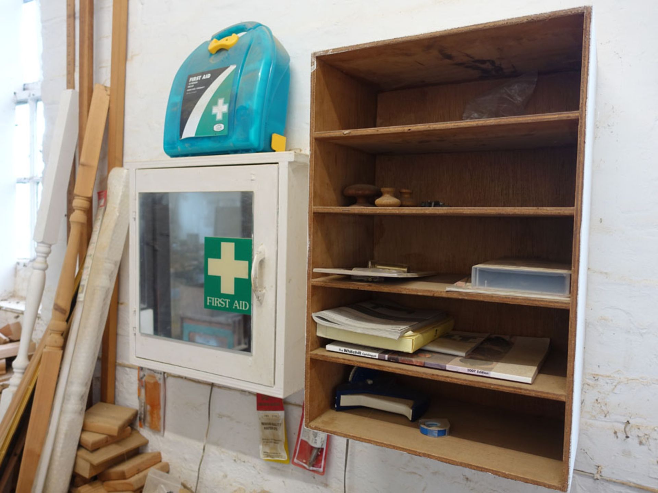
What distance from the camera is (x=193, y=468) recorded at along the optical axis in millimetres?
1835

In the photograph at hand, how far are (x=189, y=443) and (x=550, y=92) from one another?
1.67 m

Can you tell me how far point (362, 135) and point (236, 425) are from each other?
1140mm

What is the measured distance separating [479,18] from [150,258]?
46.9 inches

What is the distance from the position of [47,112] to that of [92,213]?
0.55m

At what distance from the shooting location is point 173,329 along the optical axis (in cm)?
152

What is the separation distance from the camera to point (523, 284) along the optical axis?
1.01 metres

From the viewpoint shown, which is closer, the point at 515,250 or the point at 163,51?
the point at 515,250

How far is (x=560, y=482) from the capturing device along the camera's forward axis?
36.3 inches

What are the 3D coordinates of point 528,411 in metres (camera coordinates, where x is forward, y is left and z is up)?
(1.23, -0.50, -0.41)

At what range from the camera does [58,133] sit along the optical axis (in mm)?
1950

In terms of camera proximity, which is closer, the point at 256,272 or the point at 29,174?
the point at 256,272

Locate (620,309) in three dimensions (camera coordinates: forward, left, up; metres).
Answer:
(1.16, -0.69, -0.15)

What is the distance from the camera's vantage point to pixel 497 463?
100 cm

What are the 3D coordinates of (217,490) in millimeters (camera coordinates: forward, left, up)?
(1768, 400, -878)

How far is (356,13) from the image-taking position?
4.80 ft

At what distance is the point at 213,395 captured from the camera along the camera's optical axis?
1779 millimetres

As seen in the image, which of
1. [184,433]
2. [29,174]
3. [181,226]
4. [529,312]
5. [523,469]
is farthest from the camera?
[29,174]

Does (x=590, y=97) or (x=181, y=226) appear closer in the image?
(x=590, y=97)

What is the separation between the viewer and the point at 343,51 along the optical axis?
45.1 inches

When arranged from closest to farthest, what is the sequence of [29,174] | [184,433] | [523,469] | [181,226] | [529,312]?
[523,469], [529,312], [181,226], [184,433], [29,174]

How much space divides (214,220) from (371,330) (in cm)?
58

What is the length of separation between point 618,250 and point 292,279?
31.8 inches
